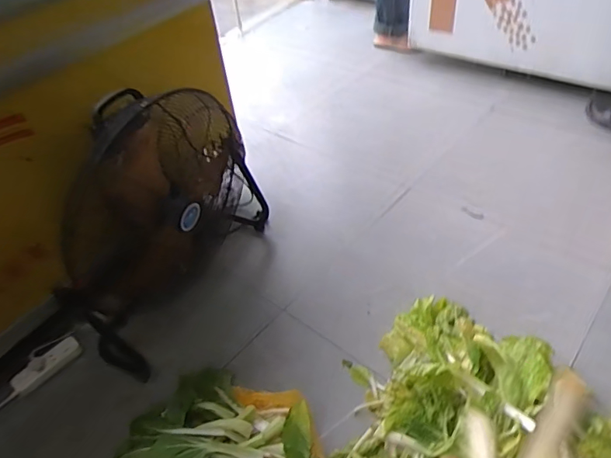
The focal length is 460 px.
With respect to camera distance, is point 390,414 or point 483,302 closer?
point 390,414

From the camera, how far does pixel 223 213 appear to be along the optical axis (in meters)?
1.196

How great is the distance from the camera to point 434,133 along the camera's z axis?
5.544 ft

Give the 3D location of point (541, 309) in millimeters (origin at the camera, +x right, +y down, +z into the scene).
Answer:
(567, 192, 1125)

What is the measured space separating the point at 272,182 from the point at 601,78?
1.257 meters

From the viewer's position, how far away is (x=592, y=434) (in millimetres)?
865

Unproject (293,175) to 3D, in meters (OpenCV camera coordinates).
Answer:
(-0.042, -0.185, 1.585)

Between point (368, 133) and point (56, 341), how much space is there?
119.9cm

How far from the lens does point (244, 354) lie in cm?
108.1

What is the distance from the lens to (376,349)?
1071mm

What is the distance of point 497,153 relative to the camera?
1557mm

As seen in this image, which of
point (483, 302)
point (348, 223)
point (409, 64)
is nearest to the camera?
point (483, 302)

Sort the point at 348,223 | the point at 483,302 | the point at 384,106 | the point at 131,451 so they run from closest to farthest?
the point at 131,451 < the point at 483,302 < the point at 348,223 < the point at 384,106

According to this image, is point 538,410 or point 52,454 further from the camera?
point 52,454

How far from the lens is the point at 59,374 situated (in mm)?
1031

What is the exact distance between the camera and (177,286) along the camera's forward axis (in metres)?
1.166

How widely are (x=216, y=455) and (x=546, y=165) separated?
1.274 m

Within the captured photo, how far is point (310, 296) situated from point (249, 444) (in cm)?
41.9

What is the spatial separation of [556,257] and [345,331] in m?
0.594

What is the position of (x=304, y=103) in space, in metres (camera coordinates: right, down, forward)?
(-0.003, -0.515, 1.894)

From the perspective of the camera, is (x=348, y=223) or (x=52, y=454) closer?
(x=52, y=454)

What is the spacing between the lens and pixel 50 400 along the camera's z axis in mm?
1015

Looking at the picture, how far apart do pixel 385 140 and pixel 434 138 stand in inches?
6.84
